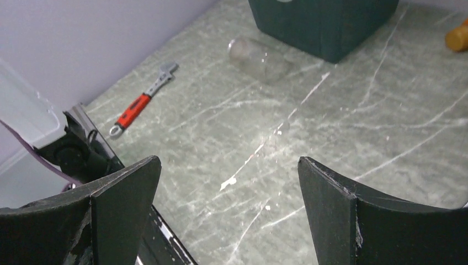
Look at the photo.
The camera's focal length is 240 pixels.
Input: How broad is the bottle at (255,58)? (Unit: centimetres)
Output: About 7.3 centimetres.
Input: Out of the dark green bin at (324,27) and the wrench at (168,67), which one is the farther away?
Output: The wrench.
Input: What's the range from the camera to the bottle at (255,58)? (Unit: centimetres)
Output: About 51.2 centimetres.
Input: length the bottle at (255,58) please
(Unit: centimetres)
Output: About 14.6 centimetres.
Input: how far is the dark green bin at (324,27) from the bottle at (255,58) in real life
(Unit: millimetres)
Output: About 145 millimetres.
